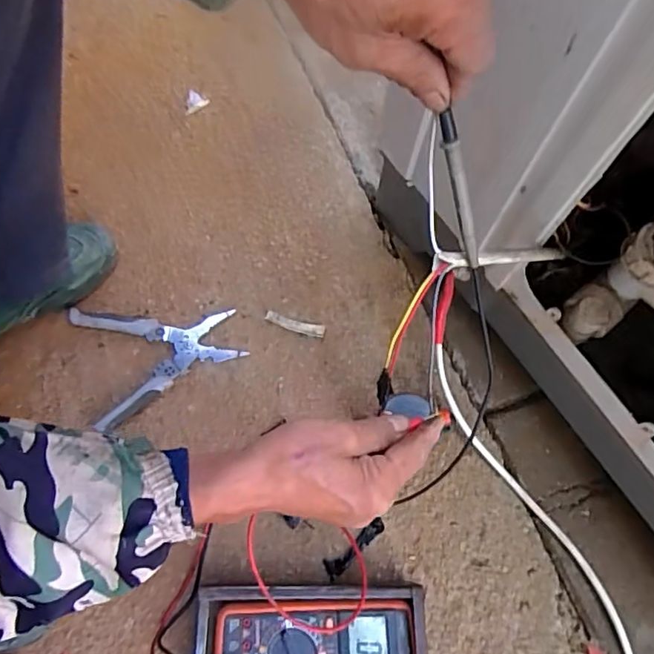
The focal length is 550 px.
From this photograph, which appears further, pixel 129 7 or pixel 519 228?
pixel 129 7

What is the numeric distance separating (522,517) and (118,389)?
457 millimetres

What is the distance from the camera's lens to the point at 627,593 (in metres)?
0.552

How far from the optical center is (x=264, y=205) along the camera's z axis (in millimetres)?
696

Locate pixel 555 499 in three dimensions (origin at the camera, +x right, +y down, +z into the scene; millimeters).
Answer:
(239, 182, 586)

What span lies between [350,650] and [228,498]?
25.4 centimetres

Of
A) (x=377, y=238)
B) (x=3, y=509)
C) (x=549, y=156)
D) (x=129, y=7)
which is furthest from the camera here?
(x=129, y=7)

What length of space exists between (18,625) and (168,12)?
791 millimetres

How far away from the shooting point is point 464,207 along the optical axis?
36.7 centimetres

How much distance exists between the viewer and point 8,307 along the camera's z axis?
0.545 m

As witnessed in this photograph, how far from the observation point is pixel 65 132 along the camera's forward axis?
71.6cm

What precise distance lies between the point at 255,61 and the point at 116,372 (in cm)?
46.9

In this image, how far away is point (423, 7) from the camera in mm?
256

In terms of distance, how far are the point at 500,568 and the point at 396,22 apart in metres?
0.501

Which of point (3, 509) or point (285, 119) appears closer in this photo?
point (3, 509)

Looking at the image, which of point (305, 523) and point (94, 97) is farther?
point (94, 97)

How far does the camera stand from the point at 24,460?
29.5 cm

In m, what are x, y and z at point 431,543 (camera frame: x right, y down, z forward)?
(0.105, 0.220, 0.555)

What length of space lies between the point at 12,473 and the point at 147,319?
34.0 centimetres

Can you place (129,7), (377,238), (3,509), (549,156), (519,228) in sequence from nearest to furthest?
(3,509)
(549,156)
(519,228)
(377,238)
(129,7)

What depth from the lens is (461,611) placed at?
53.6 centimetres

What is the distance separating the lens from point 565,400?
59.1cm

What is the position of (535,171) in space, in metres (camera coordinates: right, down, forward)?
(0.153, -0.114, 0.424)
